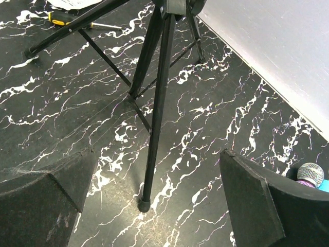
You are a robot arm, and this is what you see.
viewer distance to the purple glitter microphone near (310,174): 46.8 centimeters
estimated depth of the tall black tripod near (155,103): 27.6 centimeters
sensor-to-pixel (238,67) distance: 57.7 centimeters
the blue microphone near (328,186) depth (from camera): 48.4 centimeters
